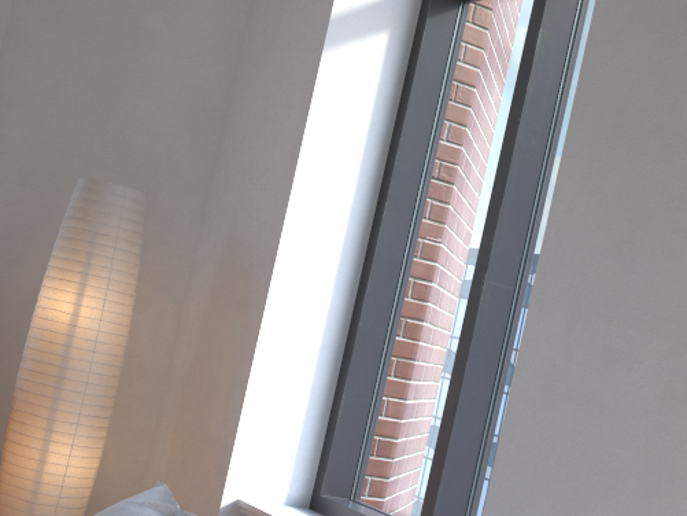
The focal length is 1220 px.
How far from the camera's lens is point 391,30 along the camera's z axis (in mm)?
4238

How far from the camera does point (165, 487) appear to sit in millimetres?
2341

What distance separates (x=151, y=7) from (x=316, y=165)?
3.72 feet

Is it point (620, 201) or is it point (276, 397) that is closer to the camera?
point (620, 201)

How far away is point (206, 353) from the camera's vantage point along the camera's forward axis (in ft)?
14.2

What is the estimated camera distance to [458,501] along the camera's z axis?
12.0ft

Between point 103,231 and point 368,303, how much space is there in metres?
0.94

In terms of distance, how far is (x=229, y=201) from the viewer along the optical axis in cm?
444

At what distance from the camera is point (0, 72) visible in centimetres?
487

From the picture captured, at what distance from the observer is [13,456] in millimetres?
4106

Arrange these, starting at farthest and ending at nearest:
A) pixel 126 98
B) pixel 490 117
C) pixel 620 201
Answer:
1. pixel 126 98
2. pixel 490 117
3. pixel 620 201

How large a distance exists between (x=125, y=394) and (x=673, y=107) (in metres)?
2.59

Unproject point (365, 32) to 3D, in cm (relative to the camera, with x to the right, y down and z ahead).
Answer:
(7, -77, 418)

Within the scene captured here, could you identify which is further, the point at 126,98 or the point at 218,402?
the point at 126,98

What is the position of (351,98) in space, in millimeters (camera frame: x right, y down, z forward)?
(27, -542, 4168)

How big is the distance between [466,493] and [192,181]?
169cm

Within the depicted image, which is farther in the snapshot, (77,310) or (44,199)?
(44,199)

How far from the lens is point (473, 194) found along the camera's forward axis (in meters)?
4.00

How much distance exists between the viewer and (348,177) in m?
4.18

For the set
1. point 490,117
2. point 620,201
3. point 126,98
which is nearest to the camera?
point 620,201

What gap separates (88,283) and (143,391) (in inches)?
24.5

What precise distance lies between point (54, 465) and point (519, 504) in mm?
1890

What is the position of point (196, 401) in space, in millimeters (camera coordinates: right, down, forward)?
(-523, 511, 4301)
